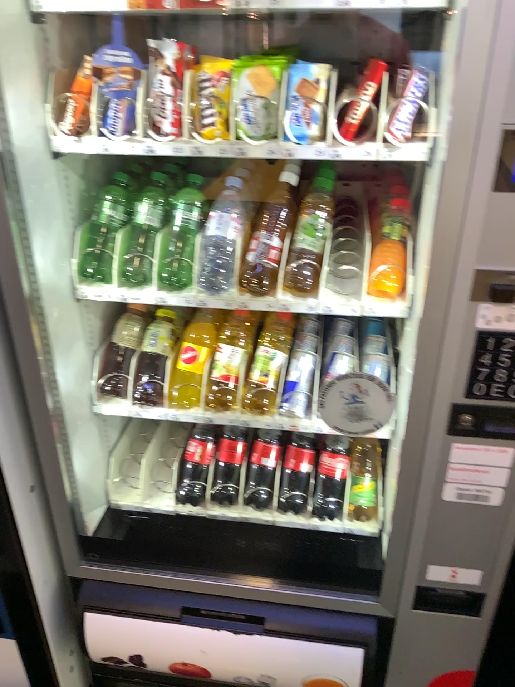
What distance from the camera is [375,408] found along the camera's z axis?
0.95 m

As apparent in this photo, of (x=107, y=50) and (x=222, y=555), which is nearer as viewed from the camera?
(x=107, y=50)

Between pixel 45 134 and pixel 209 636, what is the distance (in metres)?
1.01

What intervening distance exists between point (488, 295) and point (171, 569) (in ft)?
2.75

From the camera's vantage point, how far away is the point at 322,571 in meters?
1.15

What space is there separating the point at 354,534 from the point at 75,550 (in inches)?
23.8

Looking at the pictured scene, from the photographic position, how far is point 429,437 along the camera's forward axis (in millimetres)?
937

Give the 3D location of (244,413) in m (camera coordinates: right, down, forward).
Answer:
(-0.03, 0.16, 1.22)

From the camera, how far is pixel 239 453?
4.34 ft

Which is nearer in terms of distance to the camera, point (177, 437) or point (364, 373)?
point (364, 373)

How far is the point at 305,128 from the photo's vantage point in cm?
93

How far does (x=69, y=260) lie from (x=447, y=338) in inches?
27.8

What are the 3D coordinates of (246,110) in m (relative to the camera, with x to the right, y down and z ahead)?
(-0.02, -0.37, 0.94)

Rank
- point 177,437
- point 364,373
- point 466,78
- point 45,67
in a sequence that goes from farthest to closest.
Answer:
point 177,437
point 364,373
point 45,67
point 466,78

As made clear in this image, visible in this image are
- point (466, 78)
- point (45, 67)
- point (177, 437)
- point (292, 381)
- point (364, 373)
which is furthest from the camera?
point (177, 437)

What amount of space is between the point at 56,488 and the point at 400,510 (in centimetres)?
66

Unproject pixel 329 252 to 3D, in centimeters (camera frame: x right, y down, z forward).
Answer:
(17, -19, 132)

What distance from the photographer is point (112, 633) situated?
1202 mm

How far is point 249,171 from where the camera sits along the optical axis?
140cm

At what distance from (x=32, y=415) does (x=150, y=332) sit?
12.3 inches

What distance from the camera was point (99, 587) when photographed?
1222 mm

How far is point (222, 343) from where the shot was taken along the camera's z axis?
4.06ft

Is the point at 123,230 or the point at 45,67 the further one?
the point at 123,230
